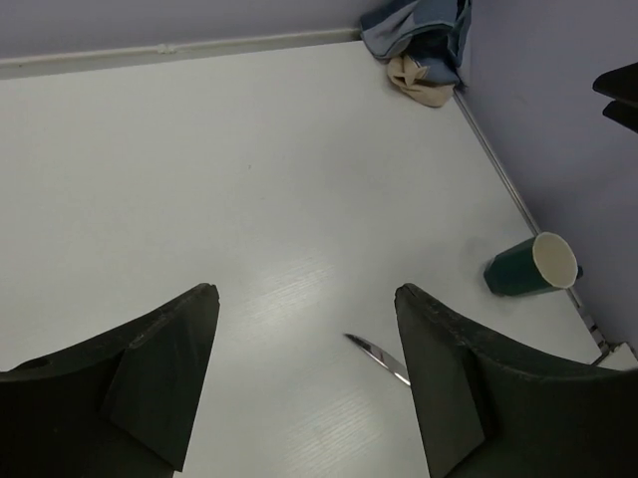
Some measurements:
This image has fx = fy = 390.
Q: What's the camera's distance to the knife? Tell me briefly.
A: Looks like 20.5 in.
Q: Which way is the knife, left or right of the gripper jaws? Tell me briefly.
A: Right, judging by the image.
